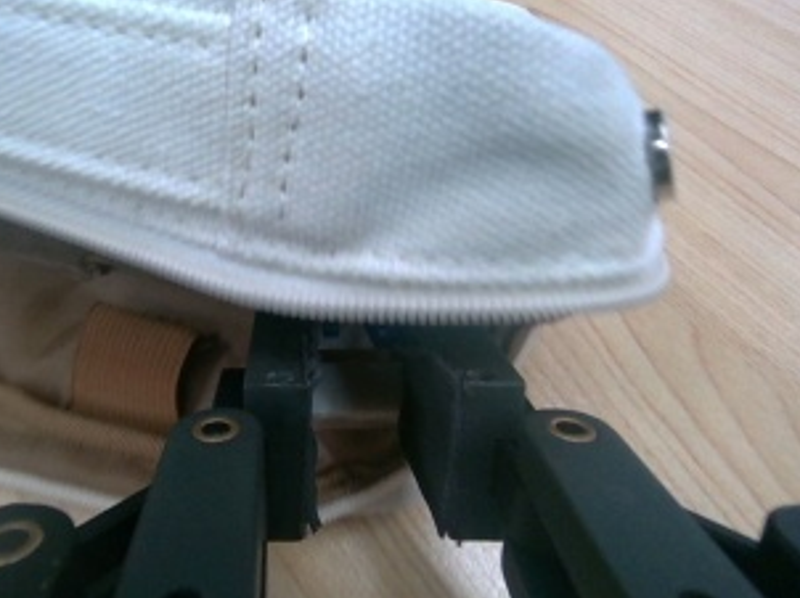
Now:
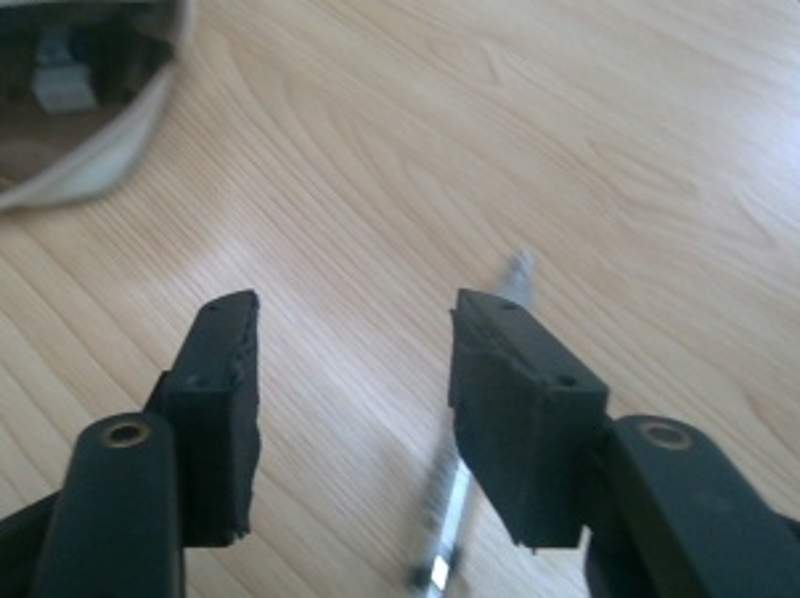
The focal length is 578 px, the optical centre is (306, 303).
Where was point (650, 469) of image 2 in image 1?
on the gripper
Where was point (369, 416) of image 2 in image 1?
out of view
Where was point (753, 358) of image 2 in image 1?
out of view
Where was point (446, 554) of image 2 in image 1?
out of view
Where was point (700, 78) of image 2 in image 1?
out of view
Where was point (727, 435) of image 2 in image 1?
out of view
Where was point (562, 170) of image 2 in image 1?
out of view
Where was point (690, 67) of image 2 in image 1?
out of view
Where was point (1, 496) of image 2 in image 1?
out of view
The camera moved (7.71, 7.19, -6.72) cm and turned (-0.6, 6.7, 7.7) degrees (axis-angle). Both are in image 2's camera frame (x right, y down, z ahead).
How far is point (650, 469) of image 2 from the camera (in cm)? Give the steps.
In image 1: it moves with the camera, so can't triangulate
Estimated depth ≈ 6.2 cm
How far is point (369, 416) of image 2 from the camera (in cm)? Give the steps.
In image 1: out of view, so can't triangulate
Estimated depth ≈ 15.0 cm
